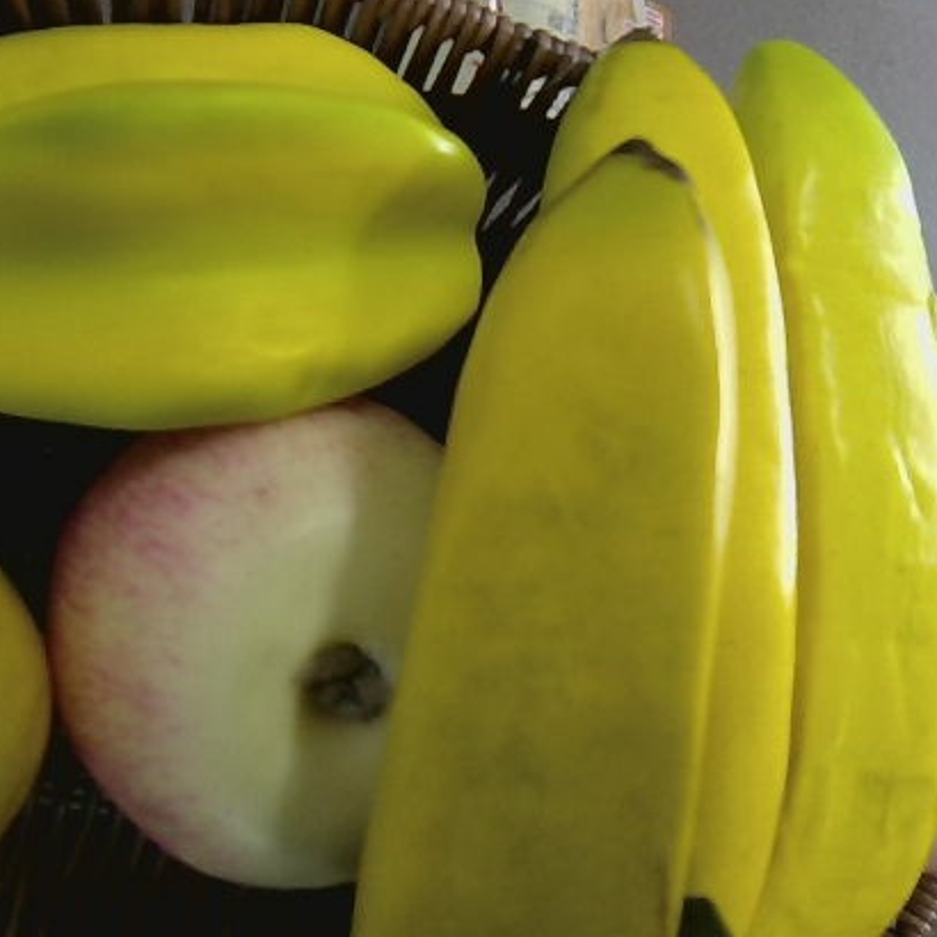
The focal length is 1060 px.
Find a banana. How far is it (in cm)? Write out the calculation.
Location: (538, 778)
Edge pixels: (431, 530), (721, 571)
Size in the image = √((721 - 431)² + (571 - 530)²) = 293 px
True size ≈ 3.5 cm
Distance = focal length × true size / size in the image = 1060 × 3.5 / 293 = 12.7 cm
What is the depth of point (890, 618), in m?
0.16
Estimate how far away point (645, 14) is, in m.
0.26
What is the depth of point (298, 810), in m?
0.15
